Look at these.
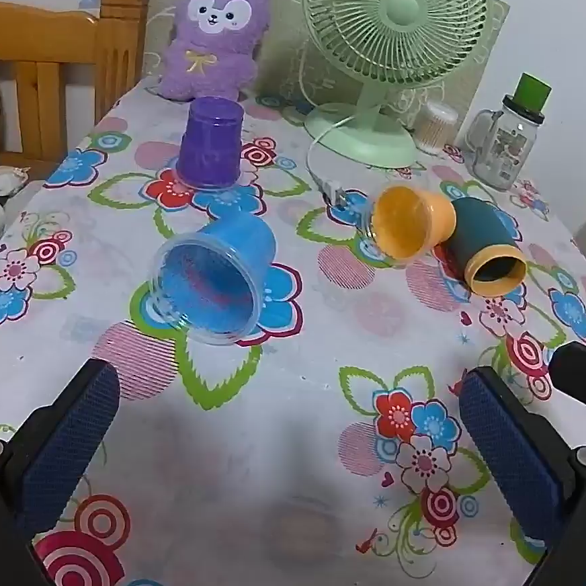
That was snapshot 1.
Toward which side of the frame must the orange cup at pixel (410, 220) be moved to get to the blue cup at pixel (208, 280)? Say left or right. Left.
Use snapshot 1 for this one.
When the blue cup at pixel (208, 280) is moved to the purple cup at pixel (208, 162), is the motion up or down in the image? Up.
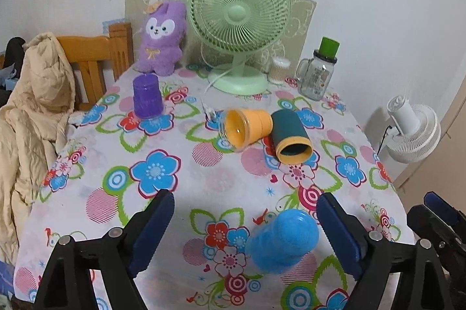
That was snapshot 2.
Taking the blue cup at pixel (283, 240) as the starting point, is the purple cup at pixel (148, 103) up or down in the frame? Up.
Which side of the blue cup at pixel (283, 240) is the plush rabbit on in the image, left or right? Left.
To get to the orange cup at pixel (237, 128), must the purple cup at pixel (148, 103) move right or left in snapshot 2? Right.
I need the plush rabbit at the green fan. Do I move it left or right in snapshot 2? Right.
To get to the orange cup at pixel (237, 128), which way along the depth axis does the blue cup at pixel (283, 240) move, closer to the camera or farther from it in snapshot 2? Farther.
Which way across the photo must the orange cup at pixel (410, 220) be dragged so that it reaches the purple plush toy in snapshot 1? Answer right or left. Left.
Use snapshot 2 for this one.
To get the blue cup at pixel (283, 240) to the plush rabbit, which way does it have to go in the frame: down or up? Up.
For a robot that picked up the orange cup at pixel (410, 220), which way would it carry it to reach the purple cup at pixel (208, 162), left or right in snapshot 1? Left.
